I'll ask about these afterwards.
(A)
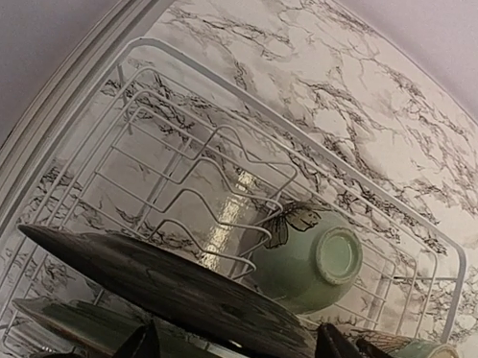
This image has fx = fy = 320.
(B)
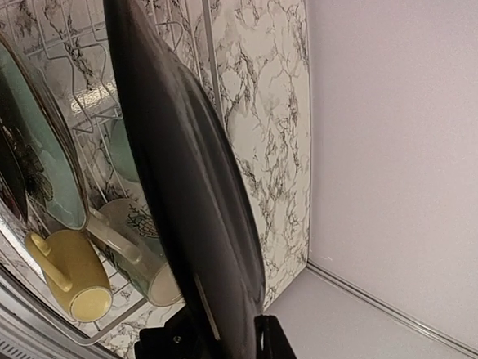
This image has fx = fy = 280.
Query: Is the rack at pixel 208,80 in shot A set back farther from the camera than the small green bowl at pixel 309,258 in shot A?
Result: Yes
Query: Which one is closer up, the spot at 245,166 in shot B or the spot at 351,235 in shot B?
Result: The spot at 245,166 in shot B
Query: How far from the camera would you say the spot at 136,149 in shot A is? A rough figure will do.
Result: 324 mm
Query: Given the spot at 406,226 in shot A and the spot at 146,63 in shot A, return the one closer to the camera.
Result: The spot at 146,63 in shot A
